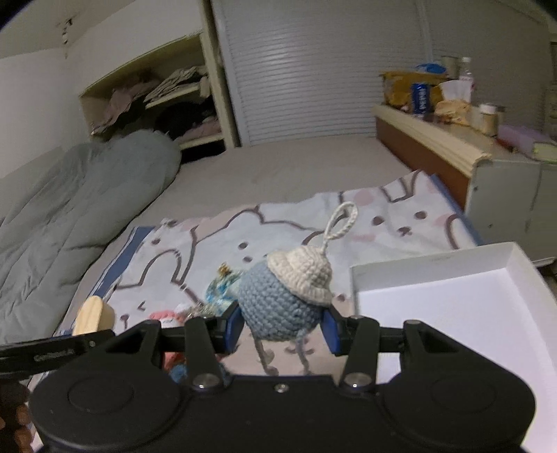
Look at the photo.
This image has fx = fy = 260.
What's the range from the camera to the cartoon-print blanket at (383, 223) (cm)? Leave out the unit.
45.6

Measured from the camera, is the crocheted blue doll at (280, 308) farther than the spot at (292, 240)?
no

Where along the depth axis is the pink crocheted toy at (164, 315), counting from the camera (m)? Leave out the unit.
0.342

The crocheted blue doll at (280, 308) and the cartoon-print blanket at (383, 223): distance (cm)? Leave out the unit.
39.6

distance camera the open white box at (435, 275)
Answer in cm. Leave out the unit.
32.1

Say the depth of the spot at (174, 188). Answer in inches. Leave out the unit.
36.6

